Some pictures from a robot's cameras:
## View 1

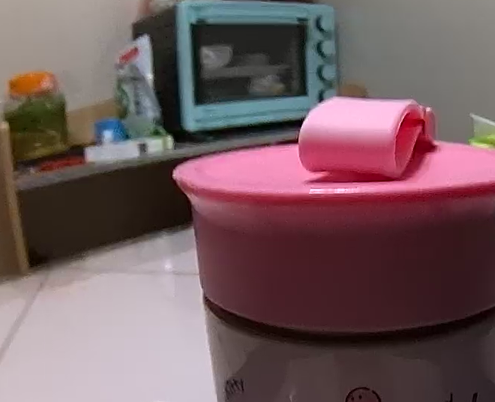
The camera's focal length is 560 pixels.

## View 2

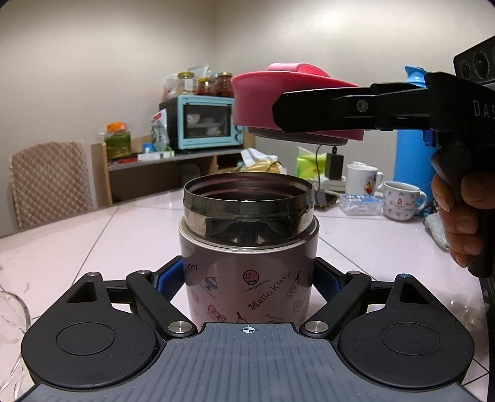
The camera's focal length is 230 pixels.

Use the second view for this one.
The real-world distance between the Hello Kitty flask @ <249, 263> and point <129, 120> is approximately 1.33 metres.
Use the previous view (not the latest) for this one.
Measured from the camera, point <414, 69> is 1.22 metres away.
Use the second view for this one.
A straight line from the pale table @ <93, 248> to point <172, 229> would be 0.14 metres long.
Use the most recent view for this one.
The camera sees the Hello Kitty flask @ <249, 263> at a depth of 0.09 metres.
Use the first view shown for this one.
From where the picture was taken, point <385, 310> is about 0.10 metres away.
